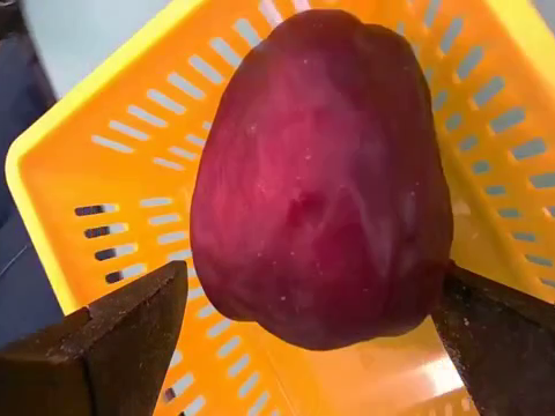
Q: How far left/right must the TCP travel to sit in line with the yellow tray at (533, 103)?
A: 36 millimetres right.
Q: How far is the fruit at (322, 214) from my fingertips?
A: 41 millimetres.
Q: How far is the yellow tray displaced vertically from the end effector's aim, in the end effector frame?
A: 50 millimetres up.
